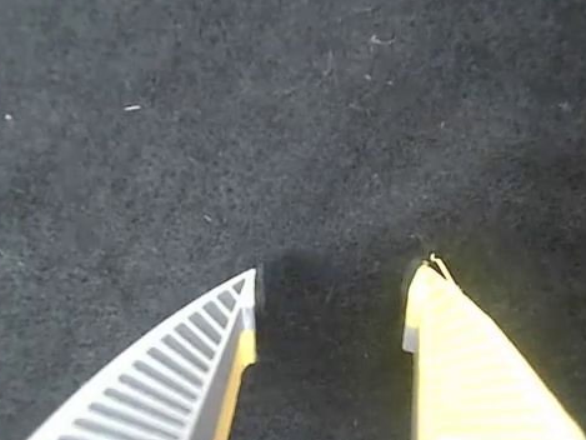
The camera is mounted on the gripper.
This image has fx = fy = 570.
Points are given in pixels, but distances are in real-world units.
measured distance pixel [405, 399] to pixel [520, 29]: 85 millimetres
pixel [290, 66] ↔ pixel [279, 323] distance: 57 millimetres
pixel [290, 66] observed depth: 119 millimetres
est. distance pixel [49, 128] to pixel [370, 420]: 98 millimetres
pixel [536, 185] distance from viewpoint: 125 millimetres
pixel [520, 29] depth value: 119 millimetres
